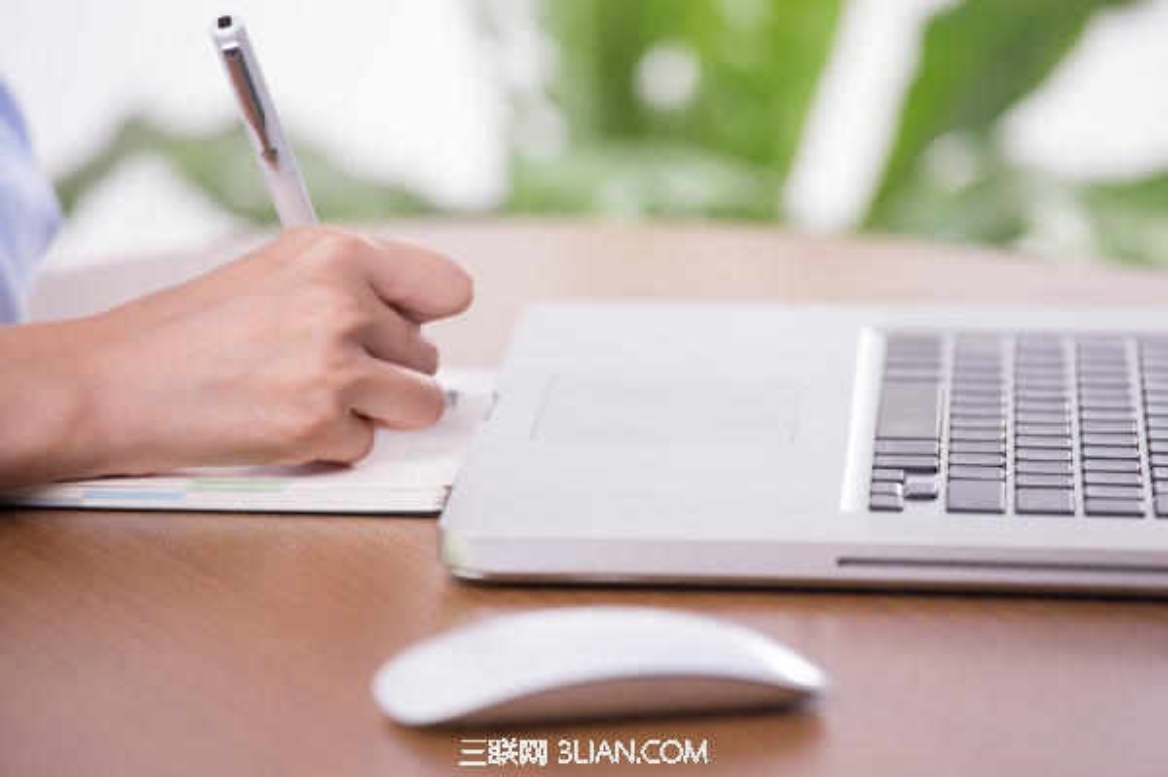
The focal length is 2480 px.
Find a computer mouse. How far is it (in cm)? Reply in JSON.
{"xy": [590, 670], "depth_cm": 63.6}
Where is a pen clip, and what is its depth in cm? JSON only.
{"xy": [248, 100], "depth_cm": 78.2}
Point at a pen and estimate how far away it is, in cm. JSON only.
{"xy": [261, 123], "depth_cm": 79.1}
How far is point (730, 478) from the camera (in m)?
0.74
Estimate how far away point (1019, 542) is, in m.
0.70
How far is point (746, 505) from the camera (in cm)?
72.5
